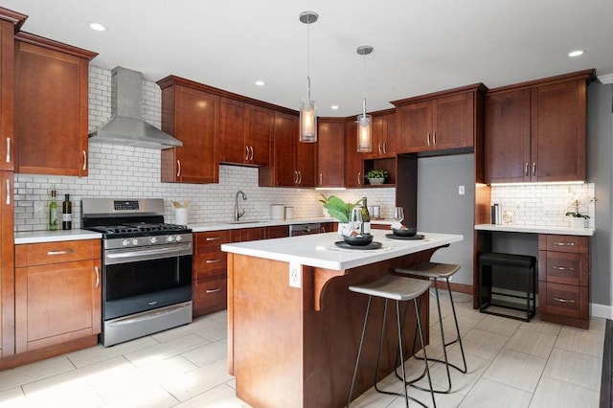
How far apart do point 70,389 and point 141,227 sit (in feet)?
4.62

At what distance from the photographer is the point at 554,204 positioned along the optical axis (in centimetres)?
412

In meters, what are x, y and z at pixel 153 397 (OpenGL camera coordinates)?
(-0.97, -1.23, -2.23)

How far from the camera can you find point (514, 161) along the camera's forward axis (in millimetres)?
4090

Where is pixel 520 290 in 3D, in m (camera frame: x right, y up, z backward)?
(2.60, -1.05, -4.28)

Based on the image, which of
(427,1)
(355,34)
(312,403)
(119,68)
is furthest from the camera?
(119,68)

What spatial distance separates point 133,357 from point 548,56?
445 centimetres

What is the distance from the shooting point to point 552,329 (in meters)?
3.43

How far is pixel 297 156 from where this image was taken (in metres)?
5.38

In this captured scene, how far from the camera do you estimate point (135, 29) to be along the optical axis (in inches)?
109

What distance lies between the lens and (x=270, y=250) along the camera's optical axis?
6.57 ft

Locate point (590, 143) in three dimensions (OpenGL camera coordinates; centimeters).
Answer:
(310, 66, -385)

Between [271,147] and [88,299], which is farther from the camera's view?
[271,147]

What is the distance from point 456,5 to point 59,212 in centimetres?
373

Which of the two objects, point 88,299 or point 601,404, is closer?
point 601,404

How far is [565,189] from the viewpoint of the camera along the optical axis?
13.3ft

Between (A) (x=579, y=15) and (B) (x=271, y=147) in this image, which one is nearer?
(A) (x=579, y=15)

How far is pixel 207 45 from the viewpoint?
10.0 feet

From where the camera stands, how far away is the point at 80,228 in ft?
11.2

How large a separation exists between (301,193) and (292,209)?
0.44 metres

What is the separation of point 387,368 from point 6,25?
3.74 metres

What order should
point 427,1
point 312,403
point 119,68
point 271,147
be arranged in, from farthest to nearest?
point 271,147
point 119,68
point 427,1
point 312,403

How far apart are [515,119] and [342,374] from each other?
3.56 meters
